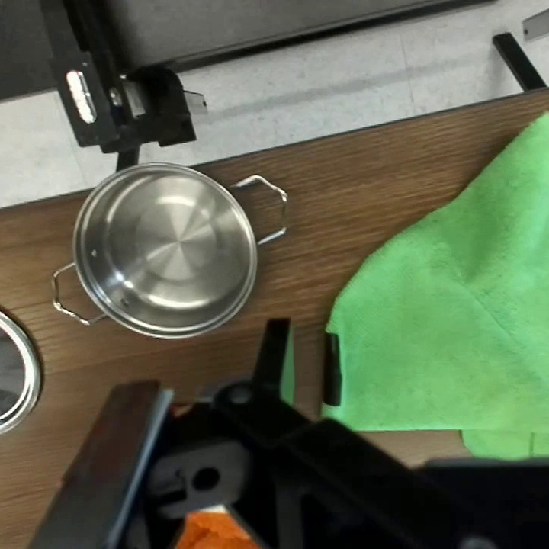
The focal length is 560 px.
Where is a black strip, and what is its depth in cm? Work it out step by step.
Pixel: (332, 370)
Edge pixels: (332, 333), (332, 406)
Size in the image = 406 - 333 = 73 px
Physical size ~ 4.6 cm
Depth = focal length * physical size / size in the image = 560 * 4.6 / 73 = 35.3 cm
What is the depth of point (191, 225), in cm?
33.9
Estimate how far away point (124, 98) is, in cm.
24.2
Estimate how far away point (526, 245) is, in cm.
30.9
